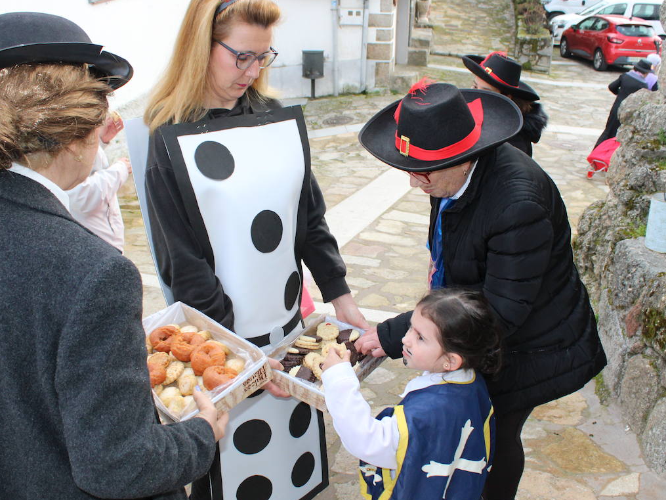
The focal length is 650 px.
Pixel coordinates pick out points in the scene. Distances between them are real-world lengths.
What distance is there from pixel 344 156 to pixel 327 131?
5.59 feet

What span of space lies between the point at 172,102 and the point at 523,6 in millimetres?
21600

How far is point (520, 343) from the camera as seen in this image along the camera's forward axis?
227 cm

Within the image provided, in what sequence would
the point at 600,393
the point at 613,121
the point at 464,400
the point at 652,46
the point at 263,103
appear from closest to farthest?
the point at 464,400 < the point at 263,103 < the point at 600,393 < the point at 613,121 < the point at 652,46

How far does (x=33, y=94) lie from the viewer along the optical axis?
48.3 inches

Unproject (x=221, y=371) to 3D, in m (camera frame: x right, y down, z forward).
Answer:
(-0.36, 0.39, 2.05)

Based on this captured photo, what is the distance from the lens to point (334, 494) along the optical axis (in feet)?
10.1

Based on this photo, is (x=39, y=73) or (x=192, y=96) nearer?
(x=39, y=73)

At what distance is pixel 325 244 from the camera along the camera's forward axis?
263 centimetres

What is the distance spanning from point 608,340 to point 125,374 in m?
3.41

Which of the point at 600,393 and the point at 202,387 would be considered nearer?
the point at 202,387

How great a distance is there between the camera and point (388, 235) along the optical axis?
6520 mm

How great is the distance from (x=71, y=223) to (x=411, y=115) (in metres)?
1.16

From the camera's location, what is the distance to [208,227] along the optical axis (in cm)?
220

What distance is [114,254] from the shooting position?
1217mm

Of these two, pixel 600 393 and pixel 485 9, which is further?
pixel 485 9

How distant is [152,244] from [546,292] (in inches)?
54.8

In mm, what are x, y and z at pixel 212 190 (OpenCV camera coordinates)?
(-402, -198, 2151)

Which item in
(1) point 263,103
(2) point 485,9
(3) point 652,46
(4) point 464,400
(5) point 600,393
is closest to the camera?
(4) point 464,400

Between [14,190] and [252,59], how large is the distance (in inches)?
47.9

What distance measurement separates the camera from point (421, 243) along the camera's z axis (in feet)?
20.8

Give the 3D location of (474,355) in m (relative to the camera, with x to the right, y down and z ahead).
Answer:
(0.43, 0.32, 1.97)

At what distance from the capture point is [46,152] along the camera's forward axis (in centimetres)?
126
